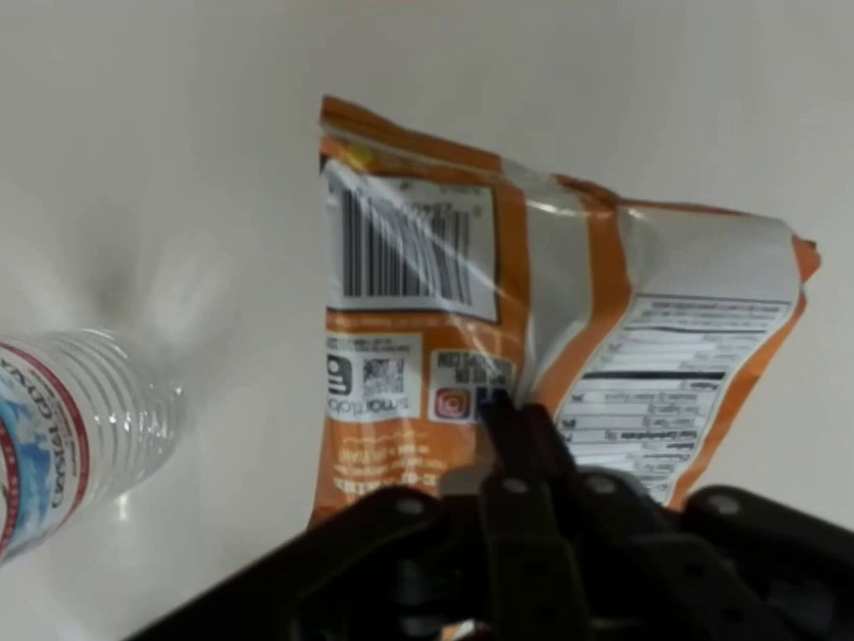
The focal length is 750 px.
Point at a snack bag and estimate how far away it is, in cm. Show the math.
Position in the image: (554, 292)
Endpoints: (327, 310), (797, 318)
Span in pixels = √((797 − 327)² + (318 − 310)²) = 470 px
True span ≈ 10.5 cm
Depth = focal length × true span / span in pixels = 750 × 10.5 / 470 = 16.8 cm
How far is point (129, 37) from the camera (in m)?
0.294
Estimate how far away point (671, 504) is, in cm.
19.4
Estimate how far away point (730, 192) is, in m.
0.286
